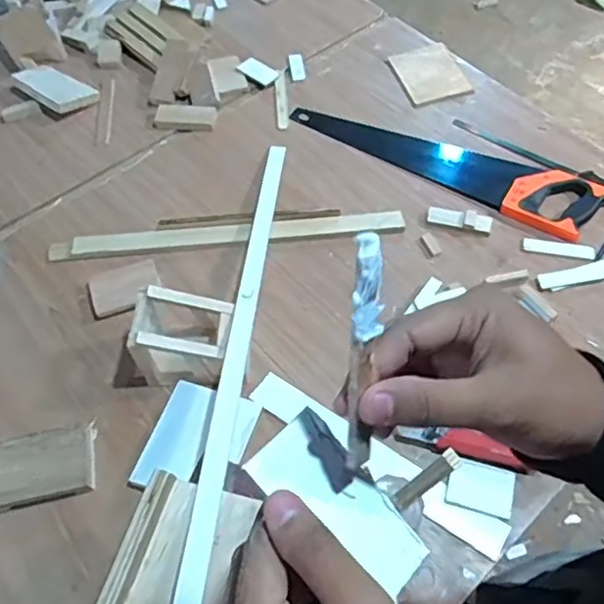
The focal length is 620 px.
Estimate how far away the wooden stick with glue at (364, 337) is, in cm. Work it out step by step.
Edges: (371, 232), (359, 468)
True size: about 9.8 cm
Size in the image = sqrt((371 - 359)^2 + (468 - 232)^2) = 236 px
Depth = focal length * true size / size in the image = 620 * 9.8 / 236 = 25.7 cm
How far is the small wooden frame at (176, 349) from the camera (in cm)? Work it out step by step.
Edges: (177, 290), (155, 385)
True size: about 12.0 cm
Size in the image = sqrt((177 - 155)^2 + (385 - 290)^2) = 98 px
Depth = focal length * true size / size in the image = 620 * 12.0 / 98 = 75.9 cm
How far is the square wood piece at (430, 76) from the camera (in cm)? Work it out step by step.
Edges: (387, 58), (473, 91)
True size: about 16.4 cm
Size in the image = sqrt((473 - 387)^2 + (91 - 58)^2) = 92 px
Depth = focal length * true size / size in the image = 620 * 16.4 / 92 = 110.5 cm
